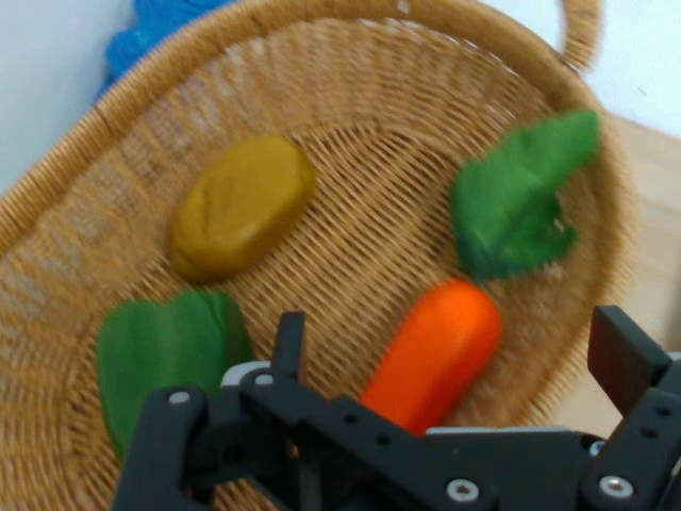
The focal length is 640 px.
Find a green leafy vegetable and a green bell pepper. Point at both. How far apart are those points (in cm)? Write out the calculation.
Green leafy vegetable: at (521, 198), depth: about 30.3 cm
Green bell pepper: at (170, 351), depth: about 28.0 cm
Difference in the image plane: about 17.3 cm
Depth difference = 30.3 - 28.0 = 2.3 cm
Straight-line distance = sqrt(difference in the image plane^2 + depth difference^2) = sqrt(17.3^2 + 2.3^2) = 17.5 cm
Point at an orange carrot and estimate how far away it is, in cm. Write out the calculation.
Pixel: (435, 351)
Opposite edges: (397, 329), (471, 383)
Apparent span = sqrt((471 - 397)^2 + (383 - 329)^2) = 92 px
True span: about 4.2 cm
Depth = focal length * true span / apparent span = 640 * 4.2 / 92 = 29.2 cm
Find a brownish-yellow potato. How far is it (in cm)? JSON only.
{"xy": [239, 204], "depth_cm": 31.2}
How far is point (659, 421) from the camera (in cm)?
10.9
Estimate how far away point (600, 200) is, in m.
0.30
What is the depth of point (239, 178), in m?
0.32
